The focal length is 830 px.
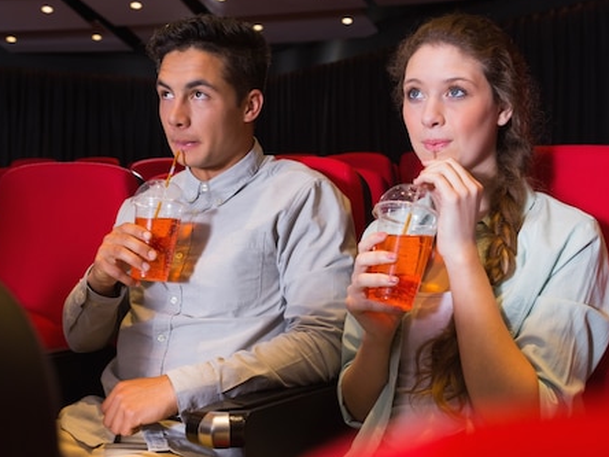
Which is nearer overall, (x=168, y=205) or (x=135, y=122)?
(x=168, y=205)

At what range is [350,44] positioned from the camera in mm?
11349

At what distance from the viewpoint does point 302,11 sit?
9.97 metres

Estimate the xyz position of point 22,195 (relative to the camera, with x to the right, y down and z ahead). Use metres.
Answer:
(-0.82, -0.10, 2.42)

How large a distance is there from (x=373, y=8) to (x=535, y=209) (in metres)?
9.54

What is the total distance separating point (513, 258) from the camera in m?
1.42

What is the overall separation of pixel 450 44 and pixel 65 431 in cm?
114

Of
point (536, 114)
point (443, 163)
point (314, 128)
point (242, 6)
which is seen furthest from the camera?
point (314, 128)

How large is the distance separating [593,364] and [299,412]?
0.51 meters

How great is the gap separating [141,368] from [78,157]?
39.8ft

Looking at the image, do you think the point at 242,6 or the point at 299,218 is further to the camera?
the point at 242,6

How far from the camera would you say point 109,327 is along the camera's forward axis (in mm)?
1892

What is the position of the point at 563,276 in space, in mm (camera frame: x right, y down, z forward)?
(422, 78, 1358)

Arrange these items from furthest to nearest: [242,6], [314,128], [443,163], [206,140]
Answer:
[314,128] → [242,6] → [206,140] → [443,163]

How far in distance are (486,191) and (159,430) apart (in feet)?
2.59

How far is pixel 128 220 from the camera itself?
1992 millimetres

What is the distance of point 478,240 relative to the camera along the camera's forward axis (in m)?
1.49

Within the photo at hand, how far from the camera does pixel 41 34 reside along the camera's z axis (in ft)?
39.0

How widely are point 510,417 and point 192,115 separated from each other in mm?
1696

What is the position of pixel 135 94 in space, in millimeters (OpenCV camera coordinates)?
(-2801, -2223, 13692)

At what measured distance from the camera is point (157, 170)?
3.94 m

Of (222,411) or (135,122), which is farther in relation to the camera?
(135,122)

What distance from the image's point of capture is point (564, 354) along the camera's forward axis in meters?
1.32
